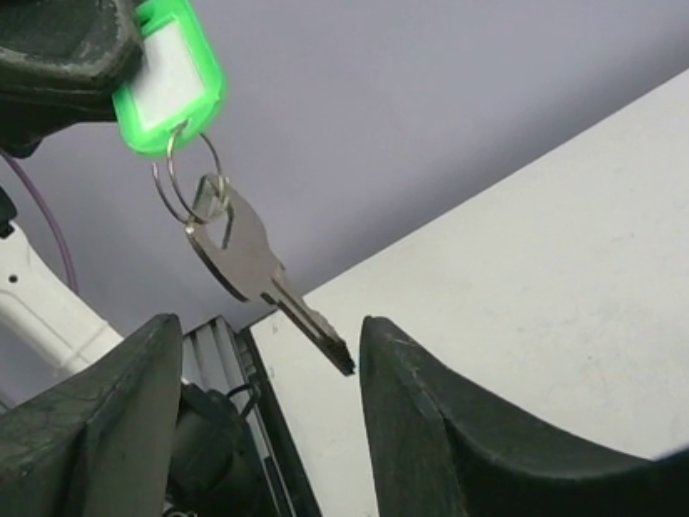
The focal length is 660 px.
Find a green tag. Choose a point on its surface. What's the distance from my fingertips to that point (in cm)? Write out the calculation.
Where the fingertips would meet: pixel (269, 332), depth ~ 14.9 cm
Green tag: pixel (176, 91), depth ~ 11.8 cm
Ahead = object depth - fingertip depth = 11.8 - 14.9 = -3.1 cm
Right of the fingertips ~ -1.6 cm
Down from the fingertips ~ -4.7 cm
Total distance = sqrt(ahead**2 + right**2 + down**2) = sqrt((-3.1)**2 + (-1.6)**2 + (-4.7)**2) = 5.9 cm
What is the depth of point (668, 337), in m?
0.550
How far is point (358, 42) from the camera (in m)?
0.740
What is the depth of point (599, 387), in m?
0.544
